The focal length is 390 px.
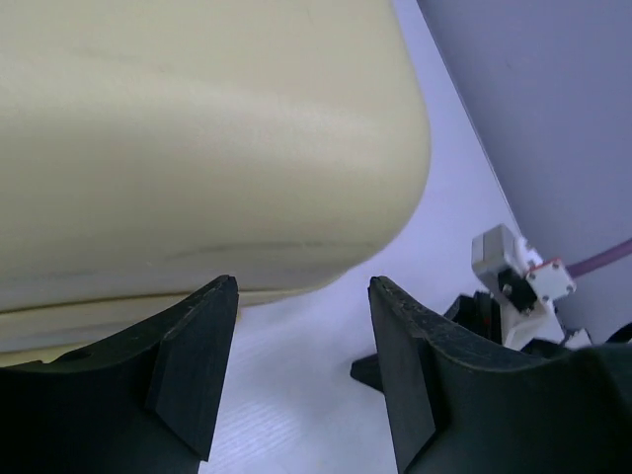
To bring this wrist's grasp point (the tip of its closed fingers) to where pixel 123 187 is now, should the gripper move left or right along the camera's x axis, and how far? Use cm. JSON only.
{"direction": "left", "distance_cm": 5.1}

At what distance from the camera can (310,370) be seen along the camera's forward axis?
37.1 cm

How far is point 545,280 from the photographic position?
0.23 metres

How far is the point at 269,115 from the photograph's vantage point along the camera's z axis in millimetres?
129

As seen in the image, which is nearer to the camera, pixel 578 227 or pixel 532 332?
pixel 532 332

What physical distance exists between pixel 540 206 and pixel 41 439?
29.83 inches

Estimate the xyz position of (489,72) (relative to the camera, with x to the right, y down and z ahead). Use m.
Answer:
(0.321, -0.304, 0.693)

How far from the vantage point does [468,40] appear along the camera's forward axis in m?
0.71

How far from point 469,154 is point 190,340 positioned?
0.68m

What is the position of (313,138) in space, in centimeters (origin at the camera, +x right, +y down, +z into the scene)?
(0.0, -3.6, 13.7)

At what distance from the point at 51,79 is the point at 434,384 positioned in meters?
0.12

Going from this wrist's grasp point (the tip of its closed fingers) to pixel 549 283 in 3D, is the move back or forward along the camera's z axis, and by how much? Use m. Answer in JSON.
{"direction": "forward", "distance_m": 0.082}

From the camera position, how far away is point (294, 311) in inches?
15.10

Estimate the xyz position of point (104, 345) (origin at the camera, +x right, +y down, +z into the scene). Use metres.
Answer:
(-0.045, 0.023, 0.084)

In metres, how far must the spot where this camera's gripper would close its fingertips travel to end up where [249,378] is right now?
0.22

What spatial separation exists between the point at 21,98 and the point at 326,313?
338 mm

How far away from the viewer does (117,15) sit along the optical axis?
11.2 centimetres

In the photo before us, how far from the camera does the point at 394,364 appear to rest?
0.11 meters

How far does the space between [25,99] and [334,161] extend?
0.09m

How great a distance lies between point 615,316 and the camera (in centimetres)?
61.2

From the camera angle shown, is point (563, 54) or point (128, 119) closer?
point (128, 119)

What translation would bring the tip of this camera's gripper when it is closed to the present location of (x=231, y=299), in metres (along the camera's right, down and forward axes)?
(-0.024, 0.006, -0.008)

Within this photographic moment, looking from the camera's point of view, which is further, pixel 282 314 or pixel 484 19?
pixel 484 19

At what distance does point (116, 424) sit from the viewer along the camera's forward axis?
6.3 cm

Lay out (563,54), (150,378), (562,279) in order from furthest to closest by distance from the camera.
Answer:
(563,54) → (562,279) → (150,378)

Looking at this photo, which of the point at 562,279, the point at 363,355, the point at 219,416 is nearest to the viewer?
the point at 562,279

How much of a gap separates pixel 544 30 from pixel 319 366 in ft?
2.10
